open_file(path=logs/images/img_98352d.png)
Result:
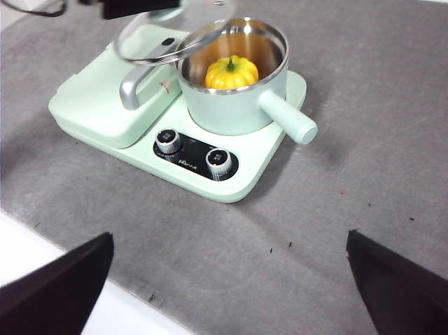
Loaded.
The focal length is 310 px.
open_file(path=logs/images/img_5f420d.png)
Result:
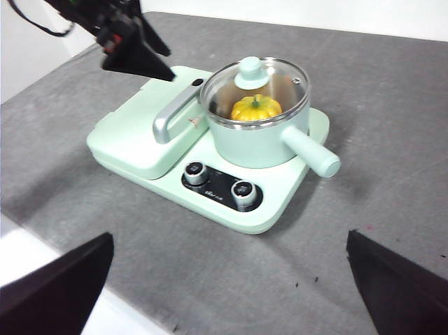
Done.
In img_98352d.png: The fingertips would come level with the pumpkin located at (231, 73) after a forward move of 37 cm.
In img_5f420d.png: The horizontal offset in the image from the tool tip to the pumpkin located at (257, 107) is 4 cm right.
